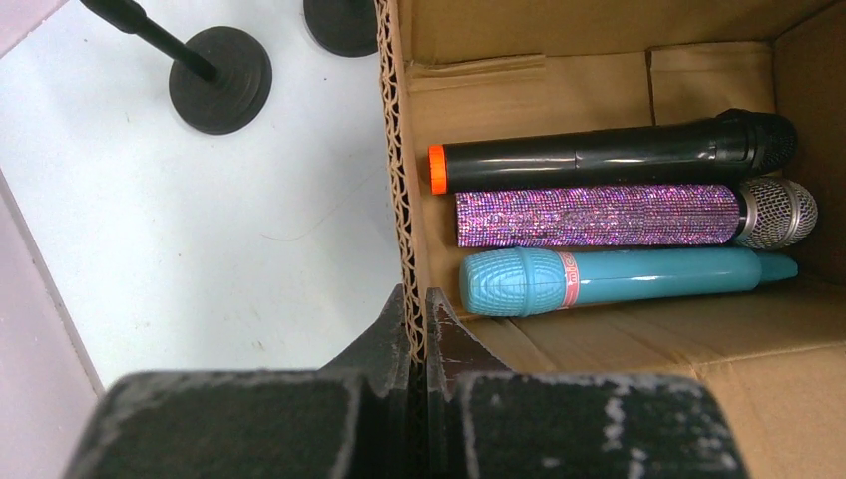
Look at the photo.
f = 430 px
true length of the purple glitter mic at column 656, row 214 (centimetres) ... 18
gripper opening for the purple glitter mic at column 656, row 214 (centimetres) ... 4
camera depth of the light blue mic at column 518, row 281 (centimetres) ... 26
